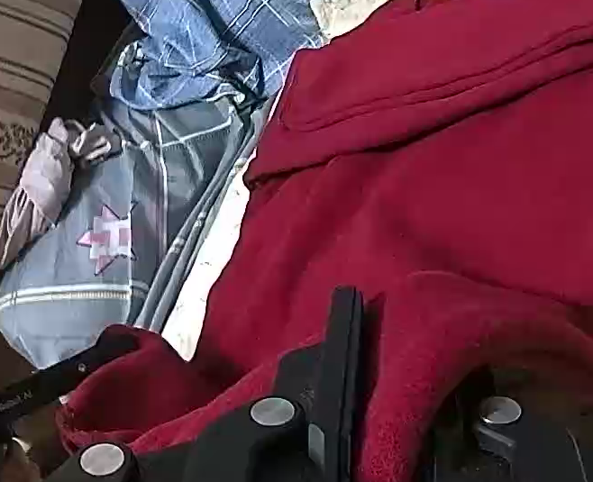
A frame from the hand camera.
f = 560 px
<question>Depth estimate for the surface at 86,268, please. Reply in plain English.</question>
<answer>Maybe 24.9 inches.</answer>
<question>Depth of the surface at 28,116 from the viewer? Reply in plain English.</question>
<answer>Depth: 27.8 inches.</answer>
<question>What's the additional depth of the surface at 274,291 compared with the surface at 534,169? Reply in plain English.</question>
<answer>About 4.6 inches.</answer>
<question>The surface at 88,338 is how far from the surface at 274,291? Reply in plain English.</question>
<answer>They're about 13.5 inches apart.</answer>
